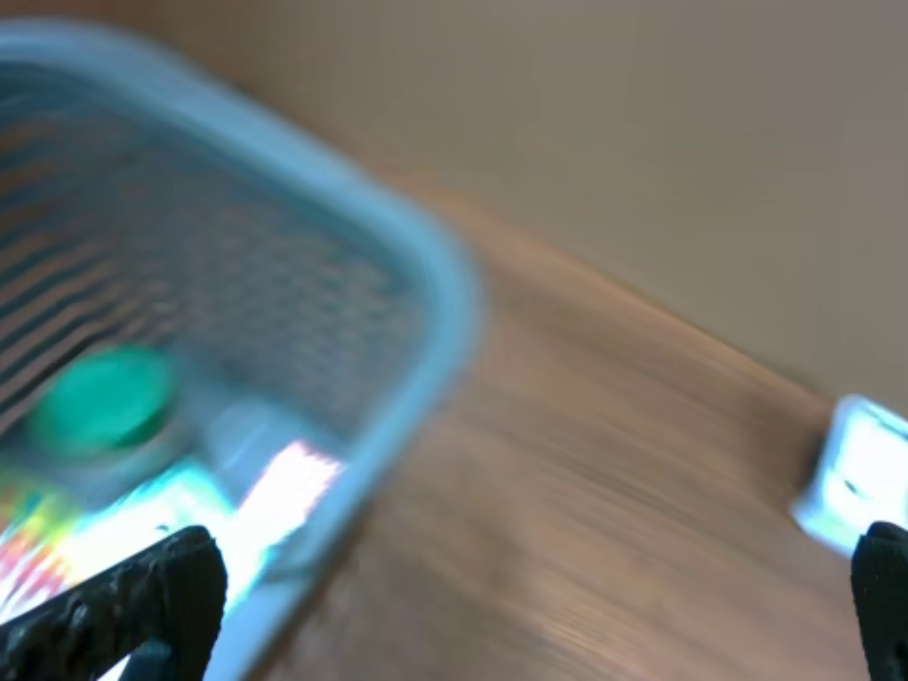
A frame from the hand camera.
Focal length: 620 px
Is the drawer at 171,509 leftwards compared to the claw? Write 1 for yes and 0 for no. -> I don't see the drawer anywhere in the frame.
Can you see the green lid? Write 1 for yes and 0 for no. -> 1
